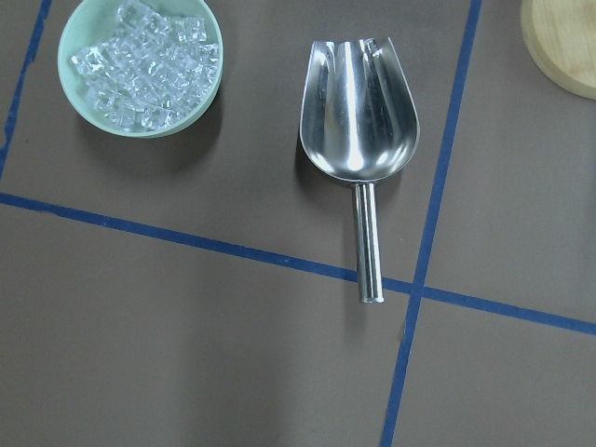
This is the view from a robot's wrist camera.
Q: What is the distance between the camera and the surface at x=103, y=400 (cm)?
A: Looks like 38.1 centimetres.
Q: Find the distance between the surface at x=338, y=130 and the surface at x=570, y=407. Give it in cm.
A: I'd say 31.1 centimetres.
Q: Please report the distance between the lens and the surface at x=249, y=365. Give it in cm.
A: Somewhere near 38.0 centimetres.
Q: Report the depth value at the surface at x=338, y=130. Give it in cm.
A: Maybe 36.8 centimetres.
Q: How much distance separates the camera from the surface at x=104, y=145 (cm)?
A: I'd say 40.0 centimetres.
